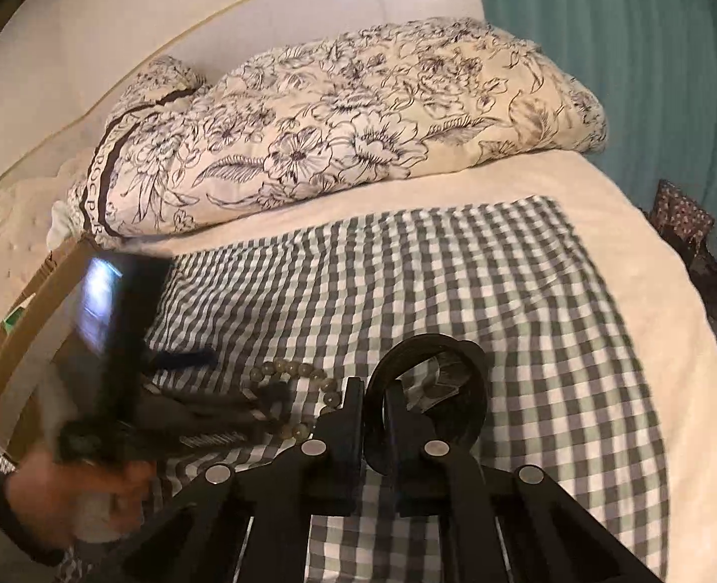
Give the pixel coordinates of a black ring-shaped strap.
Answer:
(434, 372)

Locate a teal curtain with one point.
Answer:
[650,71]

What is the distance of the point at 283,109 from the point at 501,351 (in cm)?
47.5

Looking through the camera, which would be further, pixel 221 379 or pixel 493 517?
pixel 221 379

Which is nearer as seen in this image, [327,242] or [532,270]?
[532,270]

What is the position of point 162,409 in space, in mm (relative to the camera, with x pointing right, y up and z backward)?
(-101, -58, -127)

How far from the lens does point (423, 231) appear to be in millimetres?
304

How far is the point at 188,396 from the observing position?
0.507 ft

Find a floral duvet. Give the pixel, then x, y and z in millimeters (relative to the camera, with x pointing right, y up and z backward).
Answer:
(348, 121), at (-16, 246, -401)

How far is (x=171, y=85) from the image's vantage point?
659 millimetres

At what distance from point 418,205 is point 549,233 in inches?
6.71

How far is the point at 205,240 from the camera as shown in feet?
1.561

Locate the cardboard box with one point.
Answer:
[27, 312]

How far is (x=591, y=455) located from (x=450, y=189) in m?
0.350

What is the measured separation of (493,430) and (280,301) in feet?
0.752

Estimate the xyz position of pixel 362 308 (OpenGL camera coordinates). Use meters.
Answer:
(0.003, -0.015, -0.267)

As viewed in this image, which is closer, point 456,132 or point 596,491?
point 596,491

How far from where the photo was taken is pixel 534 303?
20.6cm

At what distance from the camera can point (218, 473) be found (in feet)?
0.208

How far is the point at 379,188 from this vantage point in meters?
0.437

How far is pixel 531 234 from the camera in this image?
0.264 m
